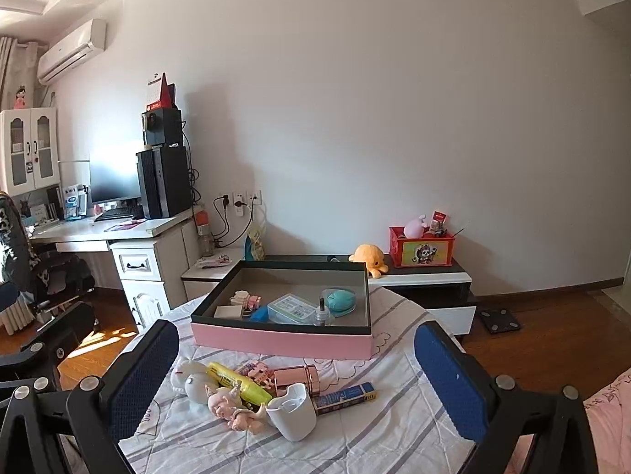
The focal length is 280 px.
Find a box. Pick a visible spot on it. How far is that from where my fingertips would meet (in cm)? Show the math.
Where the fingertips would meet: at (296, 321), depth: about 12.9 cm
Box: at (344, 340), depth: about 37.8 cm
Ahead = object depth - fingertip depth = 37.8 - 12.9 = 24.9 cm
Right of the fingertips: about 7.0 cm
Down from the fingertips: about 10.0 cm
Distance = sqrt(ahead^2 + right^2 + down^2) = sqrt(24.9^2 + 7.0^2 + 10.0^2) = 27.7 cm
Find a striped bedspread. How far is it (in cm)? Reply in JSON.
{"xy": [380, 460], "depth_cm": 21.9}
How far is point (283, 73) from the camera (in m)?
1.384
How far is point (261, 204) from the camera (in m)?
1.625
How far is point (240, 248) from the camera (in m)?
1.658
